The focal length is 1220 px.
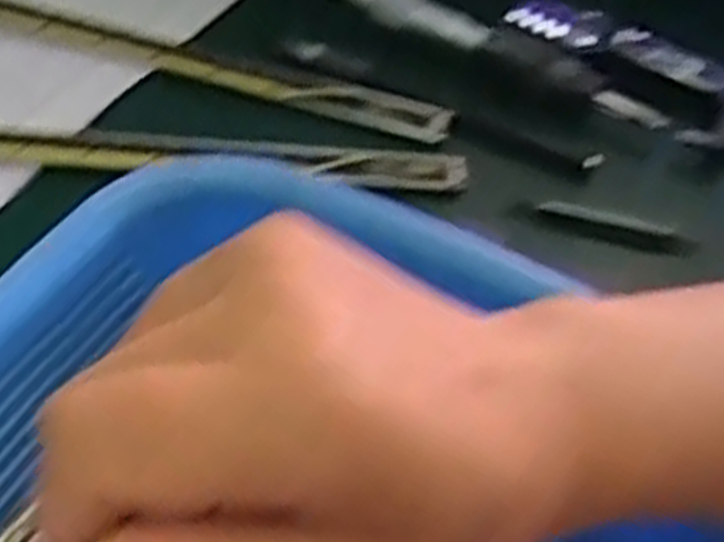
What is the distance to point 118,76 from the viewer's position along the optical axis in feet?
1.585

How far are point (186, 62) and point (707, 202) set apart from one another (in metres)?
0.215

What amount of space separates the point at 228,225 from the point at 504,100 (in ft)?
0.571

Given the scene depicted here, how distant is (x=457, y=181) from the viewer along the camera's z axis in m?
0.467

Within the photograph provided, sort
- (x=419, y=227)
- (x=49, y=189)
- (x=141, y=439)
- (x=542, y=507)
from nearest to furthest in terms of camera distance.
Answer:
(x=141, y=439) < (x=542, y=507) < (x=419, y=227) < (x=49, y=189)

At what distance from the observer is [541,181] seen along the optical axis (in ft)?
1.562

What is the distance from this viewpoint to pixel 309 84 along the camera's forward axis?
1.617 ft

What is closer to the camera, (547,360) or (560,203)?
(547,360)

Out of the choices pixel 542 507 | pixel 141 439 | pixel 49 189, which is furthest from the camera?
pixel 49 189

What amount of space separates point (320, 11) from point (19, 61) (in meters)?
0.128

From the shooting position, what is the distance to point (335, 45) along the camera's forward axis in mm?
505

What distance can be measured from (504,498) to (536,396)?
0.88 inches

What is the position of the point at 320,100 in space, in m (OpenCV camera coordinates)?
(-0.017, -0.069, 0.492)

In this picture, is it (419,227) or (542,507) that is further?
(419,227)

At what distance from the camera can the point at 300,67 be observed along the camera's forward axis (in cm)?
49.8

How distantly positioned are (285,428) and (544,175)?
29.9 centimetres

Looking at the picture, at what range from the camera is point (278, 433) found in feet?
0.649

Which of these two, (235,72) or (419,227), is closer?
(419,227)

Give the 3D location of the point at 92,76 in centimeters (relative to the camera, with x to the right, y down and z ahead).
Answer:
(-10.8, -7.8, 48.2)

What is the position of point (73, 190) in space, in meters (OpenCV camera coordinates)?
(-0.109, -0.030, 0.455)

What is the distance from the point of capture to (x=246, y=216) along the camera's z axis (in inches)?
14.11

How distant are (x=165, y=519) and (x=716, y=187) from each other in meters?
0.353

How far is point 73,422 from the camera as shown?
7.71 inches
